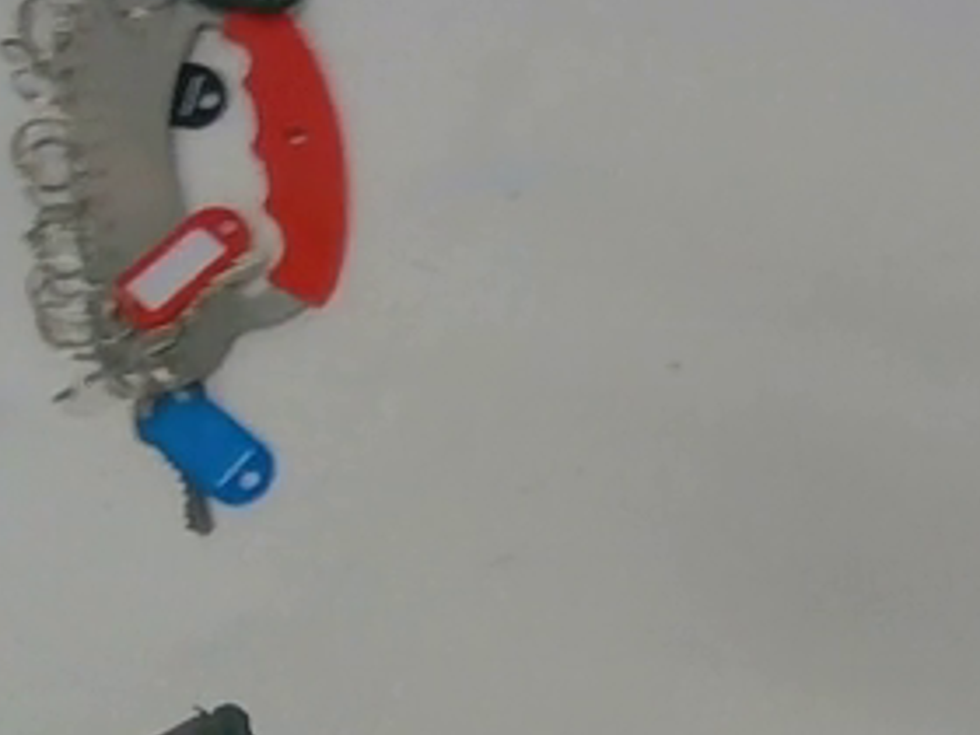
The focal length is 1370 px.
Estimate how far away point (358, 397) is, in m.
0.410
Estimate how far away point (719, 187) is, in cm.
41.6
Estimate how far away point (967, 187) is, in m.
0.409
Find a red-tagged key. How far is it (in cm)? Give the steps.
Location: (211, 239)
Edges: (126, 319), (236, 217)
Apparent span = √((236 - 126)² + (319 - 217)²) = 150 px
True span ≈ 4.7 cm
Distance = focal length × true span / apparent span = 1370 × 4.7 / 150 = 42.9 cm
